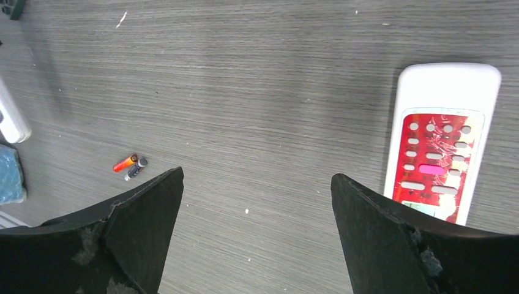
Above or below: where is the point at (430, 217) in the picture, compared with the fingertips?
below
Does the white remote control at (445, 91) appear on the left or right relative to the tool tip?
right
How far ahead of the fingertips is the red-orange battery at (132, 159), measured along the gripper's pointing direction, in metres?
around 0.112 metres
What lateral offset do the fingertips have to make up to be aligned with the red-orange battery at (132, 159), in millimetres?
left 155 millimetres
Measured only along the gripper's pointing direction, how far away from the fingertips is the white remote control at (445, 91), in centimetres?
around 5.0 centimetres
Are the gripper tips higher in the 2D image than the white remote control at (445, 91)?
no
